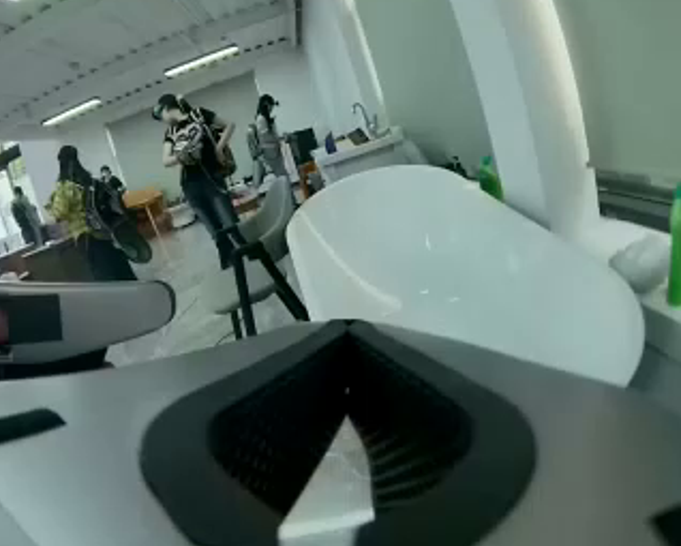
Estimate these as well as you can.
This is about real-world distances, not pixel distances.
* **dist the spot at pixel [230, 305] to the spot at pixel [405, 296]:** 69 cm.
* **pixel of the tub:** [450, 247]
